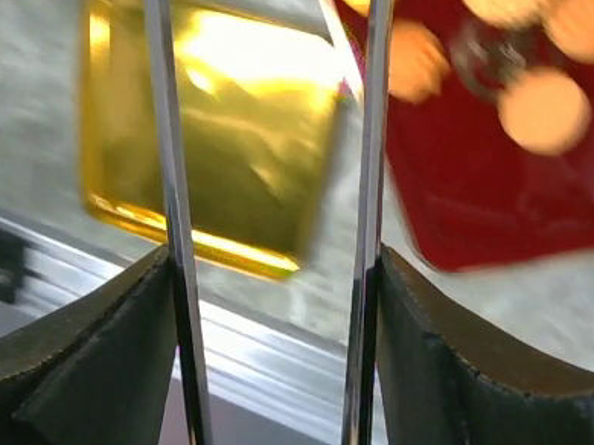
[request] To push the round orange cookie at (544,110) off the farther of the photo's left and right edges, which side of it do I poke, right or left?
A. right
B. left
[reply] A.
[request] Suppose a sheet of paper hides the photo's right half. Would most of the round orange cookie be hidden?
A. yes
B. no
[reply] A.
